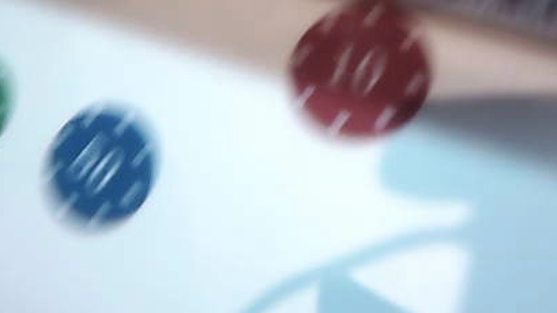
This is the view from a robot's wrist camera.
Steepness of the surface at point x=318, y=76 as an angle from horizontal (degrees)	2
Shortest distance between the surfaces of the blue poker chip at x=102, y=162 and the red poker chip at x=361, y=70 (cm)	4.7
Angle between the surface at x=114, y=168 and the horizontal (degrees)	2
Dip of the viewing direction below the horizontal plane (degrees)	70
